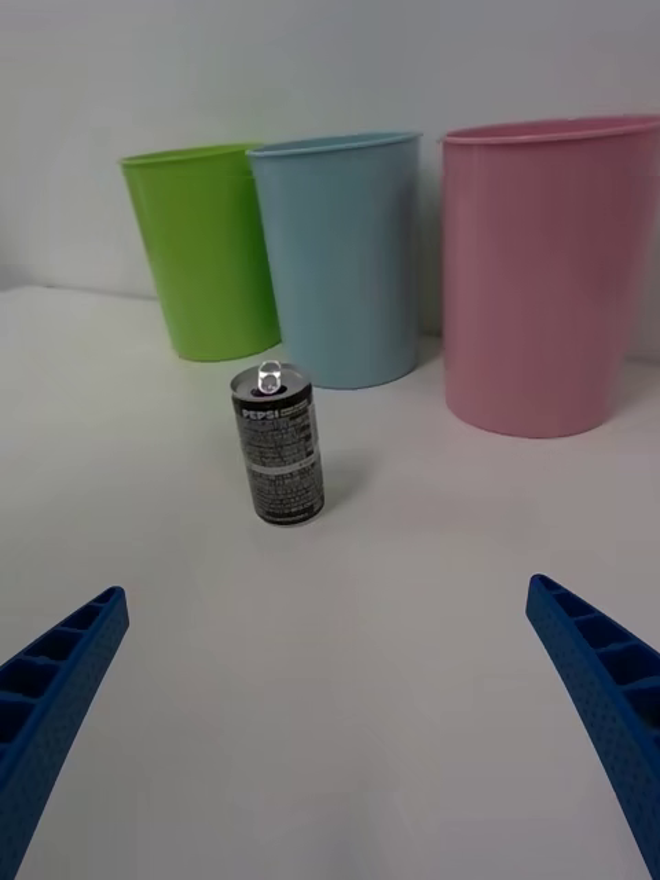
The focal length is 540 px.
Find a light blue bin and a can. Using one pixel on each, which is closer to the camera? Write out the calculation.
Light blue bin: pixel (340, 237), depth ≈ 47.4 cm
Can: pixel (275, 417), depth ≈ 33.2 cm
Compare the depths: 33.2 < 47.4
Answer: can
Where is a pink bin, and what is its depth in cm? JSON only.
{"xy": [543, 255], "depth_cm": 36.9}
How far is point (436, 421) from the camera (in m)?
0.484
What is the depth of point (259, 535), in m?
0.376
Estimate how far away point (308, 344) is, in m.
0.543
